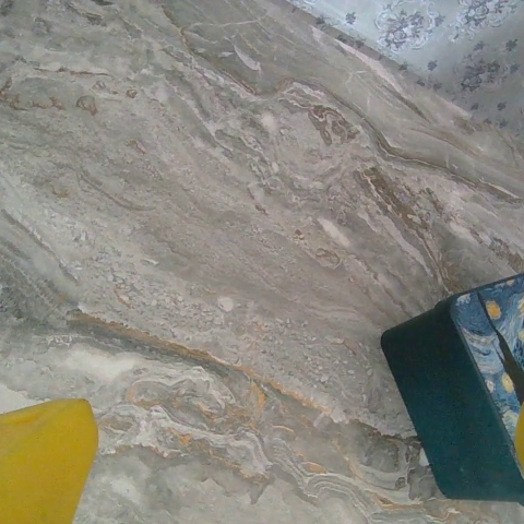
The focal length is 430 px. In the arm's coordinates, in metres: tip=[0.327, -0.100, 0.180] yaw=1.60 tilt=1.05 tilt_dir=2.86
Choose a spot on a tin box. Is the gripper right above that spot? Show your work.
Tin box: pixel (523, 360)
Spot straight below the gripper: (157, 471)
Offset right in the image ~ 0.204 m
Offset up in the image ~ 0.066 m
Image right, in the arm's axes = (cos(yaw), sin(yaw)) = (cos(1.60), sin(1.60)) = (-0.029, 1.000)
Image up, in the arm's axes = (-sin(yaw), cos(yaw)) = (-1.000, -0.029)
Move = offset right * image right + offset up * image up = 0.204 * (-0.029, 1.000) + 0.066 * (-1.000, -0.029) = (-0.072, 0.202) m
Goal = tip + move = (0.327, -0.100) + (-0.072, 0.202) = (0.255, 0.102) m
Length of the move = sqrt((-0.072)**2 + 0.202**2) = 0.214 m
Lined up (within 0.02 m)? 0.214 >= 0.02, so no
